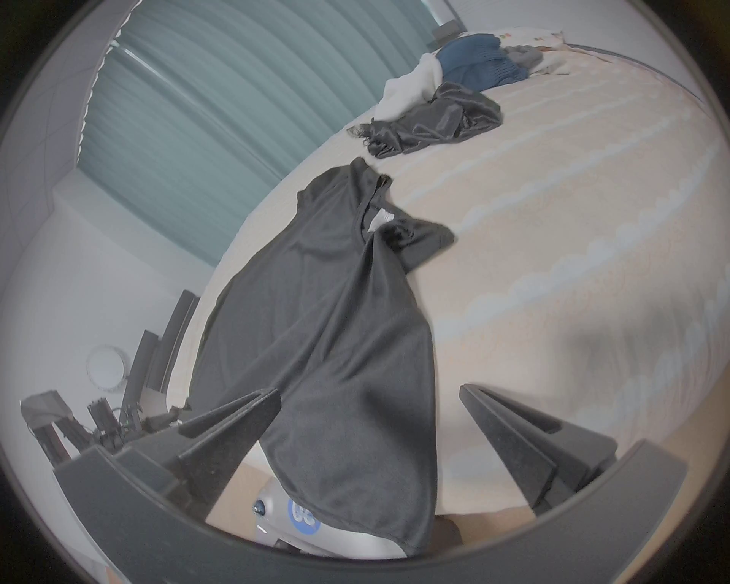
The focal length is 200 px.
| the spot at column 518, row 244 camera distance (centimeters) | 10.8 |
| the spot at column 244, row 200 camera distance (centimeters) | 161.1 |
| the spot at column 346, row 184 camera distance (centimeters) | 29.8 |
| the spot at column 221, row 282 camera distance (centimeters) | 68.9 |
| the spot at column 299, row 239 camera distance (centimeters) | 31.6 |
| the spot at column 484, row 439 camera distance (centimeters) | 7.3 |
